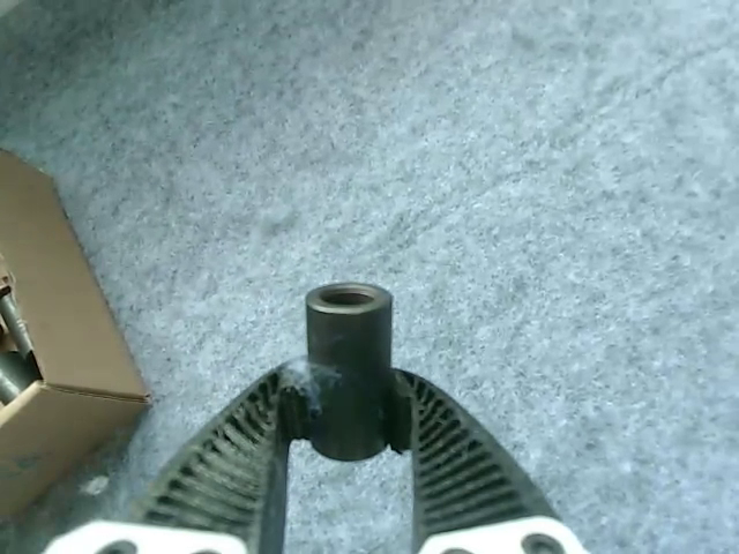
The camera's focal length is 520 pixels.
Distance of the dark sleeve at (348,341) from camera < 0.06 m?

no

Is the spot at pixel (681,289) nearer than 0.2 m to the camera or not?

yes

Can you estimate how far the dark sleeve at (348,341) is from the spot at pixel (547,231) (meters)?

0.112

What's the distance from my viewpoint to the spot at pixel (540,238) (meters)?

0.187

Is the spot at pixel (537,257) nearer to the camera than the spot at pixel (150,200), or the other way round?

spot at pixel (537,257)

